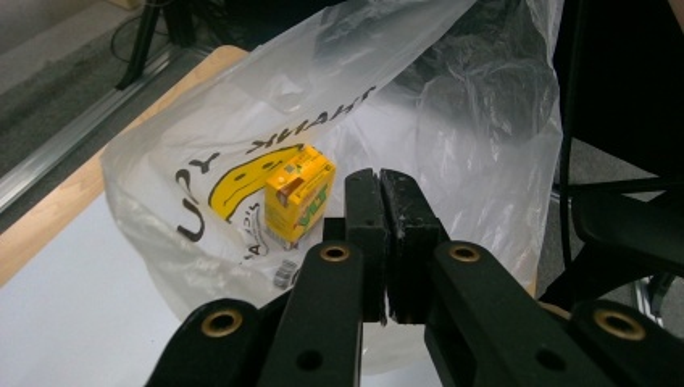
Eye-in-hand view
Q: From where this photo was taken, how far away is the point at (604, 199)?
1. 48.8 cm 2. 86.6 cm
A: 1.
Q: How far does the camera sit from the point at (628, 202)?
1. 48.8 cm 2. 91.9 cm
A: 1.
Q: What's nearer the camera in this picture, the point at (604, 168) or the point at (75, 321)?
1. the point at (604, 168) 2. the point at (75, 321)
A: 2.
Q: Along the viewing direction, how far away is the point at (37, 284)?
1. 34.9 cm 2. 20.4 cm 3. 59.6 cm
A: 1.
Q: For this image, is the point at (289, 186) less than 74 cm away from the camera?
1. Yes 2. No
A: 1.
